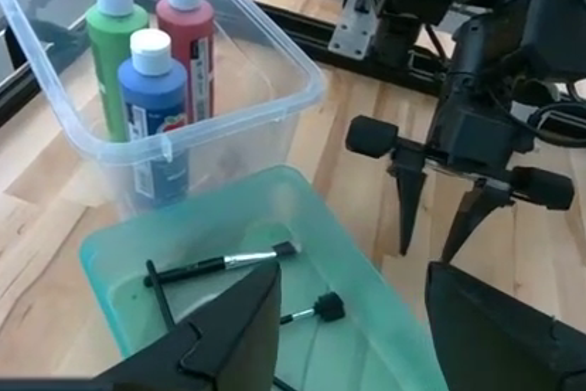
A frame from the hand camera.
As seen in the photo, from the blue-purple paint bottle @ (152, 72) the gripper is off to the right.
the on-screen vertical direction for getting the dark-handled brush @ (221, 264) to the blue-purple paint bottle @ (152, 72) is up
To line up with the dark-handled brush @ (221, 264), the gripper should sidestep left.
